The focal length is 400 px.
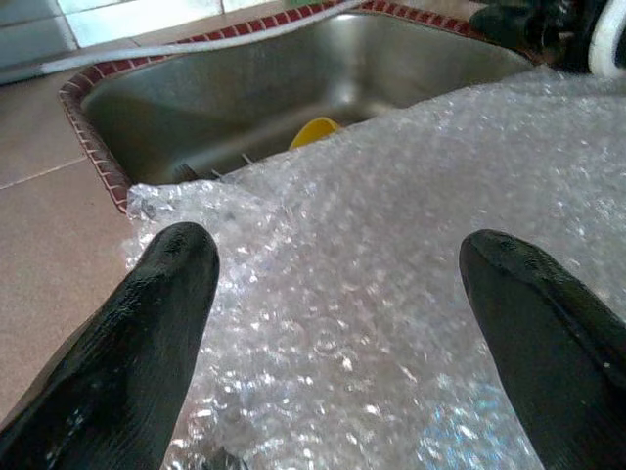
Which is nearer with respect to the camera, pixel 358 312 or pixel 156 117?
pixel 358 312

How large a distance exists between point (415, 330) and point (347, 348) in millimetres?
25

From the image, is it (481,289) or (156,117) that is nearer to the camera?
(481,289)

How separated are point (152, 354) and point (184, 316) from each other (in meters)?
0.01

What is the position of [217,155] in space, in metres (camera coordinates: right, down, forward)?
(-0.136, -0.108, 0.535)

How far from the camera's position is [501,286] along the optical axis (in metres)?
0.08

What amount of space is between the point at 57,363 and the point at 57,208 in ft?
0.74

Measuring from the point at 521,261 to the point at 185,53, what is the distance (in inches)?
18.59

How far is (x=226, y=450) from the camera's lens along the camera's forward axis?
0.391 feet

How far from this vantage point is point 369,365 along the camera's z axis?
0.13 metres

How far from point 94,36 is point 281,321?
0.49 m

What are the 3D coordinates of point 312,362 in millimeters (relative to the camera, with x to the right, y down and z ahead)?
(-2, 44, 134)

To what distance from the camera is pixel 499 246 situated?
3.64 inches

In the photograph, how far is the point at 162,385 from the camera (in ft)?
0.23

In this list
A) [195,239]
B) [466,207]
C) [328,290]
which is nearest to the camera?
[195,239]

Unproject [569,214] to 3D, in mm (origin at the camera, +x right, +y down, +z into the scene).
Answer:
(113, -9, 176)

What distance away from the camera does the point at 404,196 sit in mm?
186

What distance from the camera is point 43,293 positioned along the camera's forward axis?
0.644 ft

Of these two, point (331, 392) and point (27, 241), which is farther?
point (27, 241)

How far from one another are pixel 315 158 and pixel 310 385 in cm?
11.3

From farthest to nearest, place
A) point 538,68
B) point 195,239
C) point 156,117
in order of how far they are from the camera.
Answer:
point 156,117
point 538,68
point 195,239

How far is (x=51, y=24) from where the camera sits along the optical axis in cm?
43.7

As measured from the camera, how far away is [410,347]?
0.448 feet
